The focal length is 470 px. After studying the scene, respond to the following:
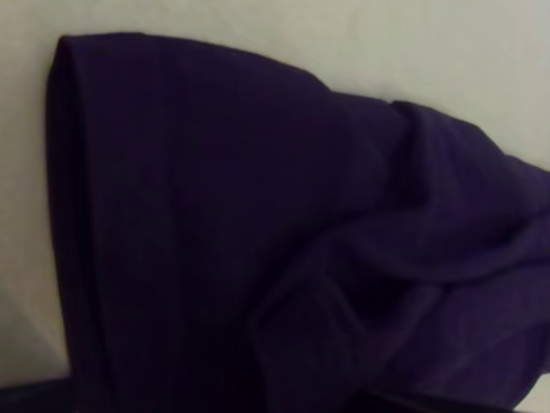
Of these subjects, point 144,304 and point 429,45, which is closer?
point 144,304

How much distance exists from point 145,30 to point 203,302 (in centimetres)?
7.3

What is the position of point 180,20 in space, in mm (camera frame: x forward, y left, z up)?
(122, 24, 53)

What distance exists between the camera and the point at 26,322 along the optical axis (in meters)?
0.095

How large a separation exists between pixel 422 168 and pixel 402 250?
0.028 m

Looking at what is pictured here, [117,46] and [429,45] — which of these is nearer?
[117,46]

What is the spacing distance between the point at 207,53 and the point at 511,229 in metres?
0.172

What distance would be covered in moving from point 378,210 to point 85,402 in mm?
98

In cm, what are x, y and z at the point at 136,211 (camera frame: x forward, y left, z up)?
(9.8, 3.0, -0.1)

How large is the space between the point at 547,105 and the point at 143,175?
42.3 cm

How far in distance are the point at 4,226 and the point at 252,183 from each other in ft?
0.194

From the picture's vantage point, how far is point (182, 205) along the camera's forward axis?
0.104 metres

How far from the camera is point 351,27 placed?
17.3cm

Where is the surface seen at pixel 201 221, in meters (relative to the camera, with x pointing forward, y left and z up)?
(0.106, 0.017, -0.003)

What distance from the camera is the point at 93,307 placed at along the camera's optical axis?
0.327ft

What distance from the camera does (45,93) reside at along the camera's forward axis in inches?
3.83

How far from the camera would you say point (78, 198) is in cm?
9.8

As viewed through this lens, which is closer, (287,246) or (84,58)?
(84,58)

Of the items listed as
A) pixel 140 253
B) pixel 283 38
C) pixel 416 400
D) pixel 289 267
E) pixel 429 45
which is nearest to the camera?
pixel 416 400

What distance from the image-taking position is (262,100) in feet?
0.371

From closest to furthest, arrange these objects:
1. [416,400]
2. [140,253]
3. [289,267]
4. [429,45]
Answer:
[416,400]
[140,253]
[289,267]
[429,45]

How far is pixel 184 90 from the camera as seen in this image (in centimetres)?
10.3

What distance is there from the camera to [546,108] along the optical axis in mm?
383
